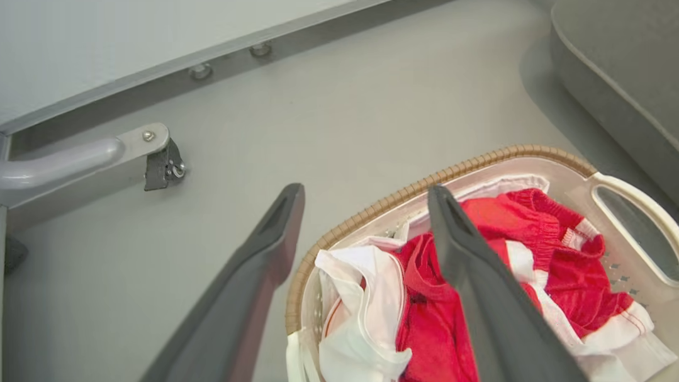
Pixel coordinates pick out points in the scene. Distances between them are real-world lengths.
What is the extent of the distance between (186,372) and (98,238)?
0.485m

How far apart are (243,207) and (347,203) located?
0.145m

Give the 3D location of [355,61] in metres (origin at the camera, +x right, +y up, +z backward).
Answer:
(0.030, 0.231, -0.533)

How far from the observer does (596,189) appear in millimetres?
253

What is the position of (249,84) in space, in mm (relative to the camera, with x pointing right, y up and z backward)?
(-155, 185, -529)

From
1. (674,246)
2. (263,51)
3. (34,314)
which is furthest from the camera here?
(263,51)

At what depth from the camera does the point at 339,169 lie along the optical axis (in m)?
0.446

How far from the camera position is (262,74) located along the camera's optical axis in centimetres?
53.6

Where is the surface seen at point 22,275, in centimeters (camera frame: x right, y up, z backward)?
(-43.1, -11.5, -41.7)

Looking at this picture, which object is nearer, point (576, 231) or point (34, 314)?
point (576, 231)

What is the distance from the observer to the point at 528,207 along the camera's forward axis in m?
0.265

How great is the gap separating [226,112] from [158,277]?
26.5cm

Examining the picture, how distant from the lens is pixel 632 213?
0.783 feet

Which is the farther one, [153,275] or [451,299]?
[153,275]

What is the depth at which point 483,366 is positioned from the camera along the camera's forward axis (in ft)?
0.211

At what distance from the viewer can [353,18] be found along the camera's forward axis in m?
0.582

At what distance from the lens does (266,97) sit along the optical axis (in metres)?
0.514

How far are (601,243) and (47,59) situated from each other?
25.91 inches

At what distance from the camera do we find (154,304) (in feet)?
1.279

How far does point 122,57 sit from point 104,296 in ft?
1.046

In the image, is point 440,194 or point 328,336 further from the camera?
point 328,336

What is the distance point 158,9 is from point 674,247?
591 millimetres

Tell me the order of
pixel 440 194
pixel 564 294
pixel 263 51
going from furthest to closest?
pixel 263 51 → pixel 564 294 → pixel 440 194
